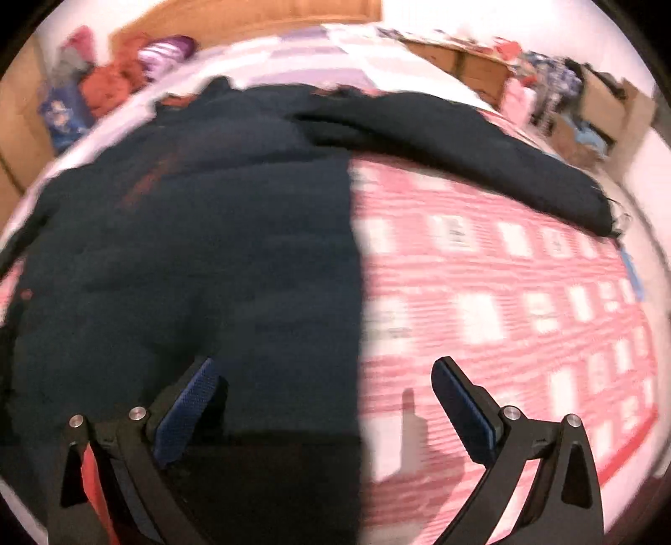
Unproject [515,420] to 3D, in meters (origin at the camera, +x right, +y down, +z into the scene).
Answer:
(0.060, 0.044, 0.058)

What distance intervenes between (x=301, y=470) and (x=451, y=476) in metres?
0.08

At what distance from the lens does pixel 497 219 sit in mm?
198

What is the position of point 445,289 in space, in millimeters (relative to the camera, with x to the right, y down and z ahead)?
(78, 4, 160)

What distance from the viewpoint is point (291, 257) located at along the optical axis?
0.15m

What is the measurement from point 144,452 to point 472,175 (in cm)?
31.0

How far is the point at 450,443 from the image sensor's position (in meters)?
0.11

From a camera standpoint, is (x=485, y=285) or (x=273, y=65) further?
(x=273, y=65)

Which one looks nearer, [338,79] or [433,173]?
[433,173]

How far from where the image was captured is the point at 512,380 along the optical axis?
0.13 metres

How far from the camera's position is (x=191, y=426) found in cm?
7.6

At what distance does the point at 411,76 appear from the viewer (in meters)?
0.48

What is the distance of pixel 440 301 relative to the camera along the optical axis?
0.510 ft

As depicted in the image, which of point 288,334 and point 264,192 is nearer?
point 288,334

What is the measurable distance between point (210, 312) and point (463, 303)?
15.8cm

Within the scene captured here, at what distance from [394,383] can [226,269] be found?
0.12 meters

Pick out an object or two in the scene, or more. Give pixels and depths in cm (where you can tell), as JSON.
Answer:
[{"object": "bedspread", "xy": [524, 315], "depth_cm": 14.9}, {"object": "wooden headboard", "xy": [251, 16]}]

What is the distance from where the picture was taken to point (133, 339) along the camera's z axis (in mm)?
125
